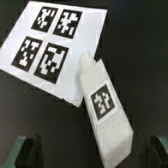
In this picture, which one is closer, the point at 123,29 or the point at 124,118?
the point at 124,118

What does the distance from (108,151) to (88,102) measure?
0.122ft

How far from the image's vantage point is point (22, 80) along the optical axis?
8.27 inches

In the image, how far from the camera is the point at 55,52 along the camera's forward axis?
219 millimetres

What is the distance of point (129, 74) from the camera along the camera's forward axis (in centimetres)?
16.9

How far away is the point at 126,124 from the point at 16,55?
22.8 cm

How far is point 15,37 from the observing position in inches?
10.46

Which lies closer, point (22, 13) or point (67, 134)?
point (67, 134)

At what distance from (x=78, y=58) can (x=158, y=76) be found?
119mm

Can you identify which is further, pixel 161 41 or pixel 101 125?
pixel 161 41

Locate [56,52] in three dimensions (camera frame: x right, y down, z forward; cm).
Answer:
(-5.3, -3.2, 21.9)

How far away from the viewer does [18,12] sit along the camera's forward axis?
0.308 metres

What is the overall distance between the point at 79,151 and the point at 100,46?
106 millimetres

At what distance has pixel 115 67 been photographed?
179 millimetres

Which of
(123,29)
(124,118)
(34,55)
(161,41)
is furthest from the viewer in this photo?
(34,55)

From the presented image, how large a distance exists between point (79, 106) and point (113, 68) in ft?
0.201

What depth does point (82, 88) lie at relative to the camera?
0.460 ft

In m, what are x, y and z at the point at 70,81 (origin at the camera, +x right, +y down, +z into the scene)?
(-0.024, -0.001, 0.187)

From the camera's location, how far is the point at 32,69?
0.707ft

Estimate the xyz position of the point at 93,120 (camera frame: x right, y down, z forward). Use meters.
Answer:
(0.008, 0.022, 0.121)

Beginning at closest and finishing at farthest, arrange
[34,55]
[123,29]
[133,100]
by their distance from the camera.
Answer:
1. [133,100]
2. [123,29]
3. [34,55]

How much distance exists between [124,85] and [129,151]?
0.181 feet

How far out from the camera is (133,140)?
0.135 metres
